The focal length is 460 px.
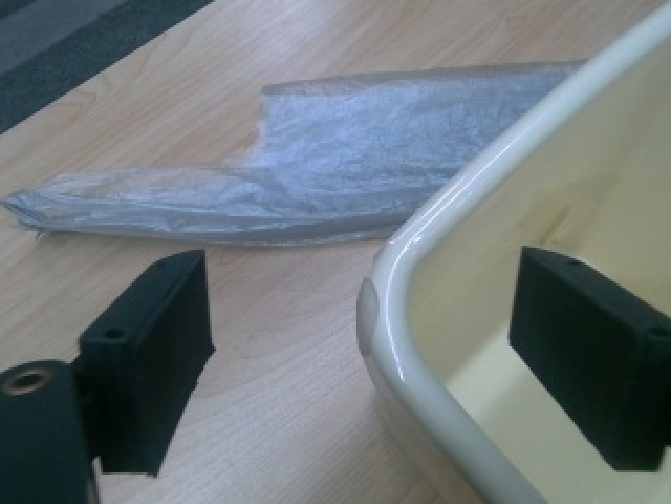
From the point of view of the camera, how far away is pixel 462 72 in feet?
0.972

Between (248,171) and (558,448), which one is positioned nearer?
(558,448)

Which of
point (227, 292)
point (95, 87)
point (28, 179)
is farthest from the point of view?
point (95, 87)

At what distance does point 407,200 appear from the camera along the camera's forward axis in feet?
0.861

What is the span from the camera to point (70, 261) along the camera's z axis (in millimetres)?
263

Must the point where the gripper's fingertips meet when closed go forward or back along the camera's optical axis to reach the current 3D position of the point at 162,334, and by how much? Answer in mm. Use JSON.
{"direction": "back", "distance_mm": 41}

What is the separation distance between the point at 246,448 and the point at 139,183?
15.3 centimetres

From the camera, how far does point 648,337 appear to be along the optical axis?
0.219ft

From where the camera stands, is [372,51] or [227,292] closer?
[227,292]

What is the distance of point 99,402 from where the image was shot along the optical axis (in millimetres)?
66

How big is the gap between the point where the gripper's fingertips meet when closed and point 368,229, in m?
0.152

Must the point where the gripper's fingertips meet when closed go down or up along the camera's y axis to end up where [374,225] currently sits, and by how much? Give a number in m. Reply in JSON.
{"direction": "up", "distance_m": 0.022}

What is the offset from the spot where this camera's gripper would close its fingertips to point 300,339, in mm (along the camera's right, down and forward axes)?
(-23, 39, 127)

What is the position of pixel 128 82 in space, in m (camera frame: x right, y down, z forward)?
(-0.149, -0.122, 0.320)

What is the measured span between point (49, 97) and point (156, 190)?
108.9cm

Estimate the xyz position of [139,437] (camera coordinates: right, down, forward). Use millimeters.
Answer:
(-30, 28, 68)

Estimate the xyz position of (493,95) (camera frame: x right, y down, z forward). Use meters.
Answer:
(0.099, -0.098, 0.289)

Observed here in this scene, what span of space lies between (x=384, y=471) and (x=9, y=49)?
144.3cm

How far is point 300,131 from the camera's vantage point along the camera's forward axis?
0.280 m

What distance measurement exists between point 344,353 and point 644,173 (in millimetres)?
158

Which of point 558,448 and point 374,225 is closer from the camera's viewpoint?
point 558,448

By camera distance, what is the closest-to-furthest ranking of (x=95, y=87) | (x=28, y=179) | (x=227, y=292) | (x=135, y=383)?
1. (x=135, y=383)
2. (x=227, y=292)
3. (x=28, y=179)
4. (x=95, y=87)

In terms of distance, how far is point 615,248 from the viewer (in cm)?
22.8

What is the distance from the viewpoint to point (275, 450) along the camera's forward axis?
21.9 centimetres

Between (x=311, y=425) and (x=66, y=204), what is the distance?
0.175 meters

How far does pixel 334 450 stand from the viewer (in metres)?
0.218

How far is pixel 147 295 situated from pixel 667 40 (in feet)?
0.513
